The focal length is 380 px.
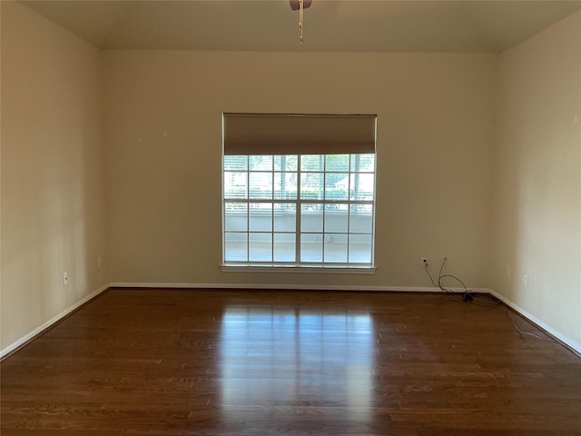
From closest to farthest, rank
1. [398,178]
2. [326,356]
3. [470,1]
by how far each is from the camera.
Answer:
[326,356]
[470,1]
[398,178]

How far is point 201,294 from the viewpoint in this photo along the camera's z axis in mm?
4406

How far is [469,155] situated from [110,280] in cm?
445

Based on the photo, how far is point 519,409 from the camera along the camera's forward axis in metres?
2.25

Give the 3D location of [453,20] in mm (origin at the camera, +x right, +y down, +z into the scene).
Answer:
(1635, -1982, 3863)

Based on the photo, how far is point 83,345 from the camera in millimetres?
3068

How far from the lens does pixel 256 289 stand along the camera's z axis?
4.59m

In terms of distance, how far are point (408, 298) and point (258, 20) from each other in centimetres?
338

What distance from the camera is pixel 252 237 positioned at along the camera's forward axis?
15.3 ft

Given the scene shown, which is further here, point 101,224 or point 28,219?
point 101,224

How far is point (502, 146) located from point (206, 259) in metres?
3.57

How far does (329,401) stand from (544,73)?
3.38 metres

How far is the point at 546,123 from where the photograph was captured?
11.3 feet

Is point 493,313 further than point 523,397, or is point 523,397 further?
point 493,313

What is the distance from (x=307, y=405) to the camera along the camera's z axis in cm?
227

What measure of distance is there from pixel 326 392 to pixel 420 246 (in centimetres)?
257

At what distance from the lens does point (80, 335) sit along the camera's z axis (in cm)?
327

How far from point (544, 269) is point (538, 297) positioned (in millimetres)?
279

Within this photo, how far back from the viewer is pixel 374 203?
4508 millimetres

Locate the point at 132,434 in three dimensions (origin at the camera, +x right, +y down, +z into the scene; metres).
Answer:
(-0.83, 1.14, 2.02)

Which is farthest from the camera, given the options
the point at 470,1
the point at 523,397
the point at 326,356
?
the point at 470,1

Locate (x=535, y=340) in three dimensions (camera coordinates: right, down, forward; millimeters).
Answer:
(2052, 1024, 3229)

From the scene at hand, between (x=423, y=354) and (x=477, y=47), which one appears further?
(x=477, y=47)
